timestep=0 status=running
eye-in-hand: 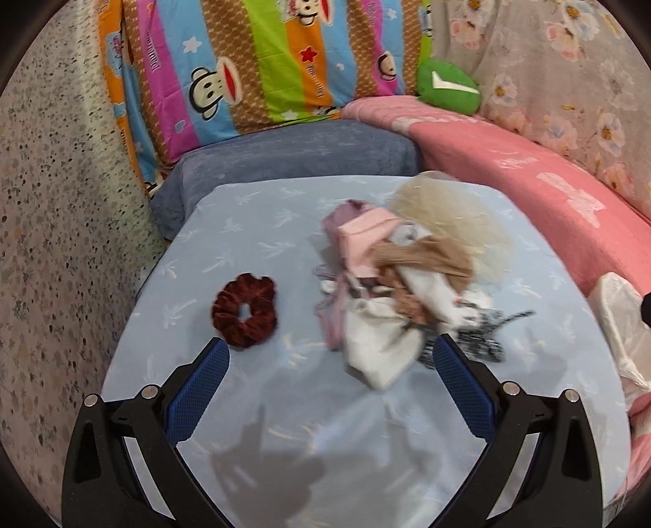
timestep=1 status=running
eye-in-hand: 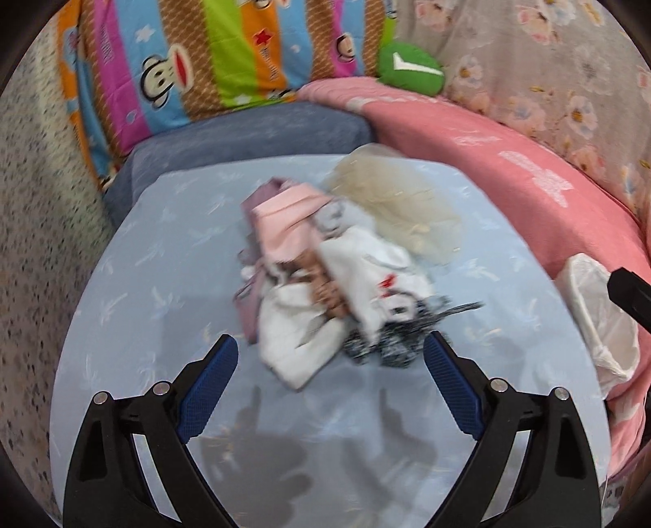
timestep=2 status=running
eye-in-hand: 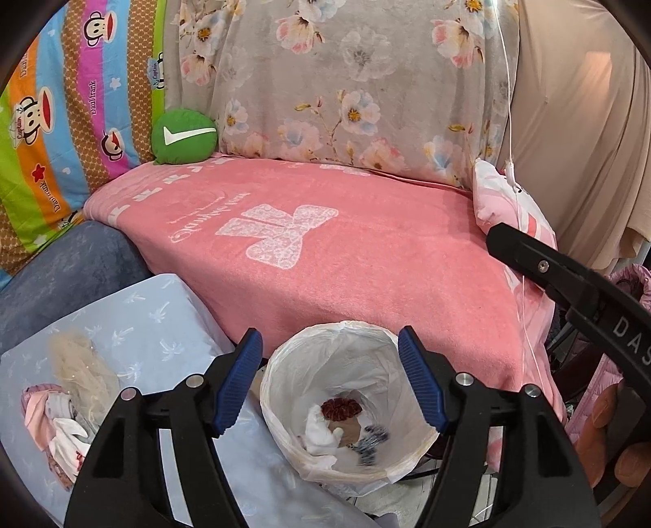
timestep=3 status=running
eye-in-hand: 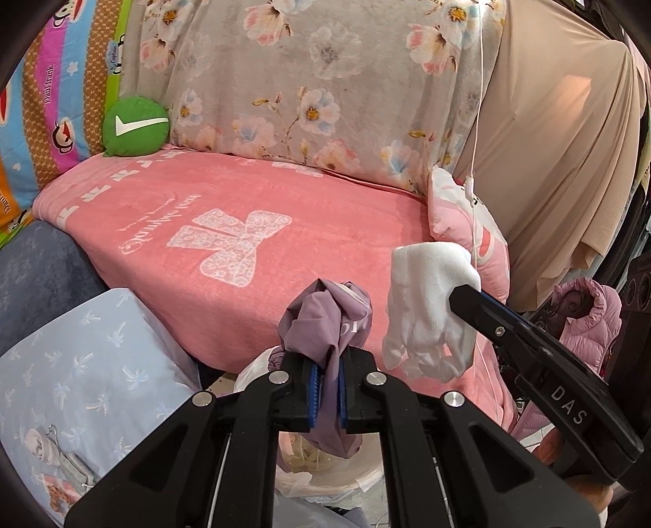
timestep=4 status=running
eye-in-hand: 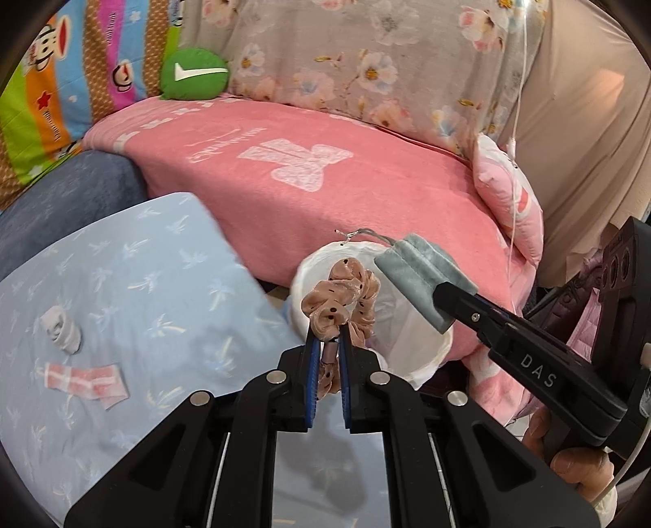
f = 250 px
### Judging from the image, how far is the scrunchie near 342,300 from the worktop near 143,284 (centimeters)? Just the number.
32.8

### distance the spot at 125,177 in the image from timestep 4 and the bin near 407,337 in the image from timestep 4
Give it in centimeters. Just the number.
87.3

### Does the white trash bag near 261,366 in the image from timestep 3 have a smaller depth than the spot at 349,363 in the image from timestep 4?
No.

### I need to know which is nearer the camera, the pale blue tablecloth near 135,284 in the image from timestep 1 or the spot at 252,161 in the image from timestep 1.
pale blue tablecloth near 135,284 in the image from timestep 1

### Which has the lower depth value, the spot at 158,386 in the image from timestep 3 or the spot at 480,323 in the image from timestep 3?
spot at 480,323 in the image from timestep 3

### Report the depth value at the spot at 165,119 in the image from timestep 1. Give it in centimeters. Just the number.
58.8

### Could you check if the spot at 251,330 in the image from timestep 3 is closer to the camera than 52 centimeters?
Yes.

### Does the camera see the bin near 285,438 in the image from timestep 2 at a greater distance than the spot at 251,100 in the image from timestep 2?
No.

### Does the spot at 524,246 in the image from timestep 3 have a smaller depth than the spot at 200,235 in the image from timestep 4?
No.

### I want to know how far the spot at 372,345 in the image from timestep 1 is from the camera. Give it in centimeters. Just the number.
18.4

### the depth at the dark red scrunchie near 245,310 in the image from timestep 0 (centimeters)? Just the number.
26.1

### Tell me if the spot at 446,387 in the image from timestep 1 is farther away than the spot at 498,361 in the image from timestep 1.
No.

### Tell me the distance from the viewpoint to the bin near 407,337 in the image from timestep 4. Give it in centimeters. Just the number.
44.3

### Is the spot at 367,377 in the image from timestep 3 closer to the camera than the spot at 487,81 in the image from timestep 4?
Yes.

